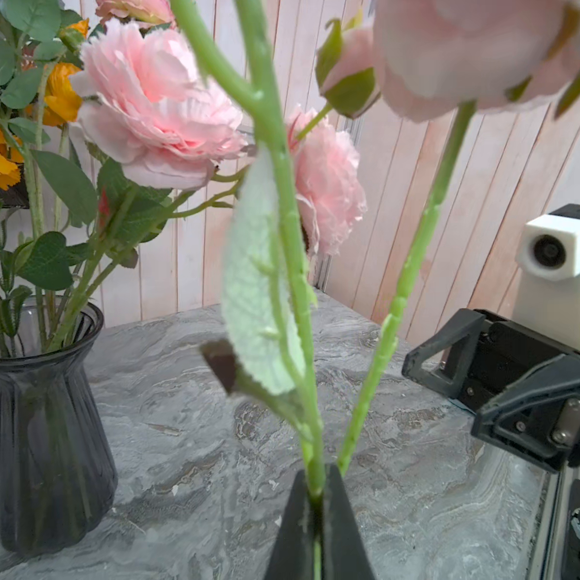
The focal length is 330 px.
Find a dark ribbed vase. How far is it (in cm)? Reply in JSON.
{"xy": [52, 465], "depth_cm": 28.0}
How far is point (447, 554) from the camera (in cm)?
38.2
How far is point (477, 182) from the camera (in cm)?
73.9
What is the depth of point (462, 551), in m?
0.387
